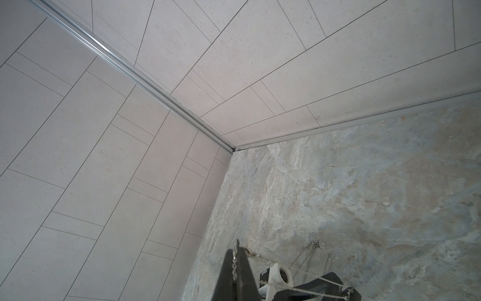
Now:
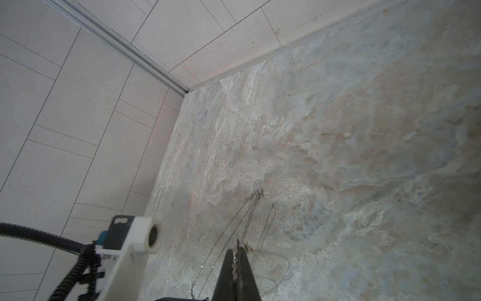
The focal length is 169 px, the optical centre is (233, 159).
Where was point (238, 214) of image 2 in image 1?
[297, 260]
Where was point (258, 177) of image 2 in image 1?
[313, 230]
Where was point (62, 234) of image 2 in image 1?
[134, 267]
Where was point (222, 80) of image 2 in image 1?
[269, 146]
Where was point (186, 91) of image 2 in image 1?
[233, 148]
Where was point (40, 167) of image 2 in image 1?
[130, 209]
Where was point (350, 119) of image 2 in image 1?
[387, 192]
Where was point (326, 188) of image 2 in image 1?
[375, 244]
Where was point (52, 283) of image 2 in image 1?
out of view
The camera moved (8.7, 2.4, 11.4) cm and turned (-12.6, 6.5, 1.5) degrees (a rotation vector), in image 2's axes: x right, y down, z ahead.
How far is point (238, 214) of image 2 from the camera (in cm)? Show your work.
In image 1: (297, 260)
Lens distortion: small, but non-square pixels can throw off triangulation
Estimated depth: about 28.8 cm
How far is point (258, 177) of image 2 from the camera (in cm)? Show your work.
In image 1: (313, 230)
Lens distortion: small, but non-square pixels can throw off triangulation
Estimated depth: about 28.2 cm
